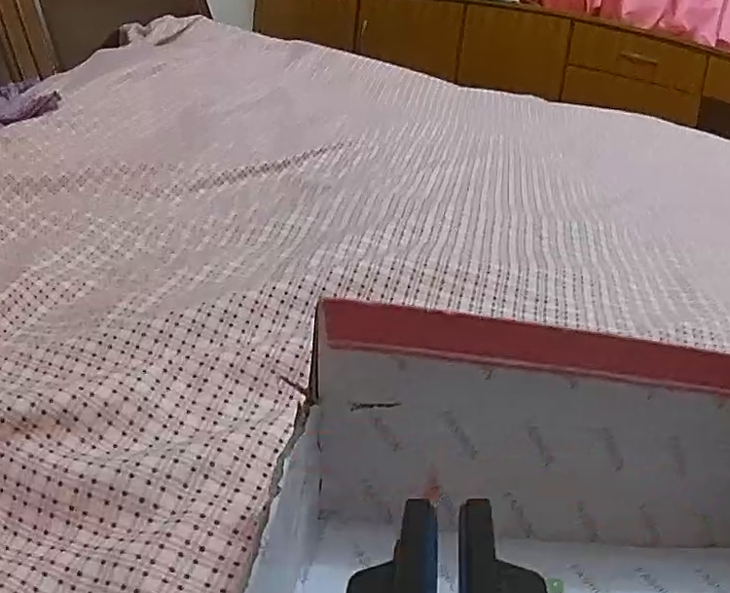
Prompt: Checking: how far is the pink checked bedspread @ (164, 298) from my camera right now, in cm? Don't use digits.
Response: Thirty-three centimetres.

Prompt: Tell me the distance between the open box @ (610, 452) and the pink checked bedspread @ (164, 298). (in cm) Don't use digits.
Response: Twenty-five centimetres.

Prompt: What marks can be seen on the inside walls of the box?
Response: The inside walls have faint, repeated printed lettering on them.

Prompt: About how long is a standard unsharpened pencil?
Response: A standard unsharpened pencil is about 19 centimetres long.

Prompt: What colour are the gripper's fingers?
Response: Black

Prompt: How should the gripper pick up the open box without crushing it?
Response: Gently pinch one side wall

